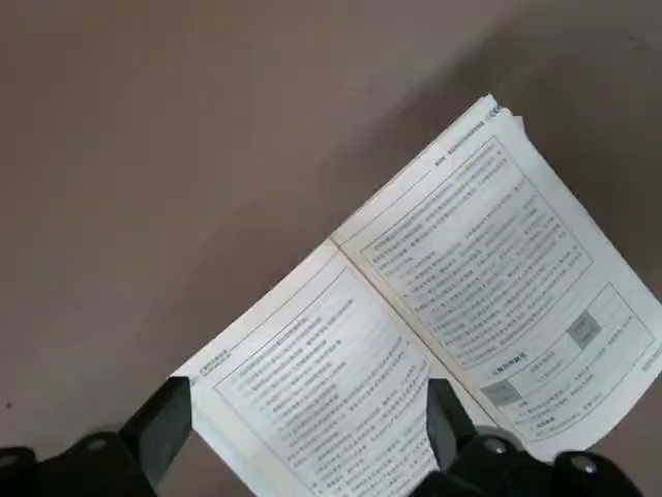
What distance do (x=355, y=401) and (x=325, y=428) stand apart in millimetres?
28

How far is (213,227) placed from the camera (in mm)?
291

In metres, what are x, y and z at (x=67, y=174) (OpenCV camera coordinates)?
(-0.184, -0.055, 0.277)

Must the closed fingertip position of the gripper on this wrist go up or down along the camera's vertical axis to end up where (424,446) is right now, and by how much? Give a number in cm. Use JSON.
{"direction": "down", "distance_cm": 8.5}

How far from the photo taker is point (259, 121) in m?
0.297

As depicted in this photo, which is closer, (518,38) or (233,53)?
(233,53)

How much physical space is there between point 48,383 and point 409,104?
1.085ft

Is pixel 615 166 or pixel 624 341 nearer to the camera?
pixel 624 341

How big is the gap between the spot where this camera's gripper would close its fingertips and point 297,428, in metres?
0.136

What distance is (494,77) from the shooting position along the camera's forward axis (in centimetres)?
32.6

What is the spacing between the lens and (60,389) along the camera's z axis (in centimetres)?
27.3

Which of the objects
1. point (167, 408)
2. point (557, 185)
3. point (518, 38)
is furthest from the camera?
point (518, 38)

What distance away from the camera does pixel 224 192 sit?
0.959ft

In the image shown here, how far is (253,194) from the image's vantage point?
295 mm

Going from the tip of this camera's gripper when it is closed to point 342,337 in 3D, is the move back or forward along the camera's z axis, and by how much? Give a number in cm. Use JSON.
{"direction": "forward", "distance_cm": 11.4}

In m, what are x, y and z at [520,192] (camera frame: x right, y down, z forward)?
(0.132, -0.044, 0.281)

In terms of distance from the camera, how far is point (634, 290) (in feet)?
0.964

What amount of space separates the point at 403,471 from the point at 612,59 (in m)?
0.379

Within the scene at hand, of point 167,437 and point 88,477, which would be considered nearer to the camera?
point 88,477

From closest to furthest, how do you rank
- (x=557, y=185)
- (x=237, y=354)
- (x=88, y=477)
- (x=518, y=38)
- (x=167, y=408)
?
1. (x=88, y=477)
2. (x=167, y=408)
3. (x=237, y=354)
4. (x=557, y=185)
5. (x=518, y=38)

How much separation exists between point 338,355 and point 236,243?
10.9 centimetres

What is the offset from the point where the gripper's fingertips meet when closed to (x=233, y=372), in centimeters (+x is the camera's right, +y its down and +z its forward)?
(-5.7, 2.7, 10.8)

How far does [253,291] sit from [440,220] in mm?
143

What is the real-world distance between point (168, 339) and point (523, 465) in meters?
0.252

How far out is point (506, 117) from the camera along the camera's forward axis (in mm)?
280

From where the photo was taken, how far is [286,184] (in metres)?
0.299

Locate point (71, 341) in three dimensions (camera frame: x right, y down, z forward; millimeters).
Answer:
(-180, 60, 275)
